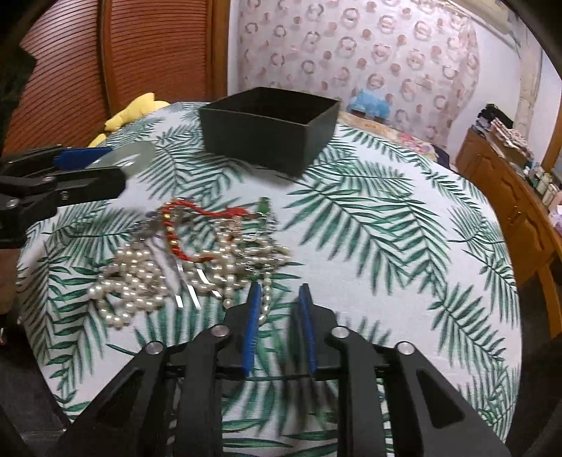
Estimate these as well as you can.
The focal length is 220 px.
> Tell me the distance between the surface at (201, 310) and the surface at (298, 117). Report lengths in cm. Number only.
27.0
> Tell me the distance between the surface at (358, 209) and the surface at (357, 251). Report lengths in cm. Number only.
4.8
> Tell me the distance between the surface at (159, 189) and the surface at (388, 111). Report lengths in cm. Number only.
203.2
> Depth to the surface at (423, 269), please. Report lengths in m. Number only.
0.147
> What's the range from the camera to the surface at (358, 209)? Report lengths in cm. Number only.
18.5
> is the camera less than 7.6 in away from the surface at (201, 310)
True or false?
true
